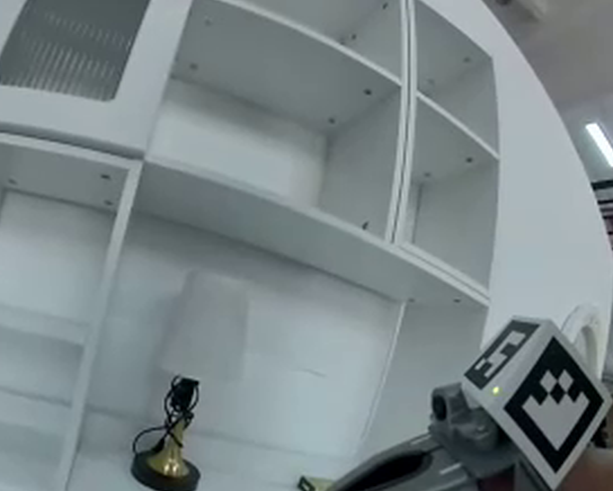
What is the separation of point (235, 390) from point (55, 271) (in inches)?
17.98

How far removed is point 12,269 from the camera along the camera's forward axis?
0.494m

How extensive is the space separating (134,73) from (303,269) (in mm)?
519

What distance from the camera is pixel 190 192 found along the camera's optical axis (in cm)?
51.9

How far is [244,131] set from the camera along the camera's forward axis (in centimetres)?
77.9

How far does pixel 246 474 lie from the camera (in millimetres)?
646

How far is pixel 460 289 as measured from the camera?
0.682m

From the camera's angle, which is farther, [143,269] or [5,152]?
[143,269]

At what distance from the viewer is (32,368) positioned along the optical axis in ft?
1.551

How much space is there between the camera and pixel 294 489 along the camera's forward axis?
0.659 m

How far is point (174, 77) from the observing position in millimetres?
716

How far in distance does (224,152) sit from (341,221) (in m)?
0.330

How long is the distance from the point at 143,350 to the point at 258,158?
1.581 ft

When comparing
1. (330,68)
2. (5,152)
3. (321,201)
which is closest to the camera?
(5,152)

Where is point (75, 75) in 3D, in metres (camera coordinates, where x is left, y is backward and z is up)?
(0.277, -0.393, 0.254)

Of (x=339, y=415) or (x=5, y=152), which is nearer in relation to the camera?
(x=5, y=152)

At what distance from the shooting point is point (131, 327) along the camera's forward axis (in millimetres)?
591

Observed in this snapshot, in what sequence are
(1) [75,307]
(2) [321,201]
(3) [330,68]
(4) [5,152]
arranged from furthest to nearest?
1. (2) [321,201]
2. (3) [330,68]
3. (1) [75,307]
4. (4) [5,152]

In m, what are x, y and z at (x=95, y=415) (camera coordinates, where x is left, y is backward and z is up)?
(0.388, -0.507, -0.318)

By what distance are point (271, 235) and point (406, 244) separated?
23.2 centimetres

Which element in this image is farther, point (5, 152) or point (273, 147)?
point (273, 147)

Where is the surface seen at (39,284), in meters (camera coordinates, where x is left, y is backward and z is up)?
(0.494, -0.515, -0.047)

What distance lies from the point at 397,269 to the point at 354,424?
1.375 feet
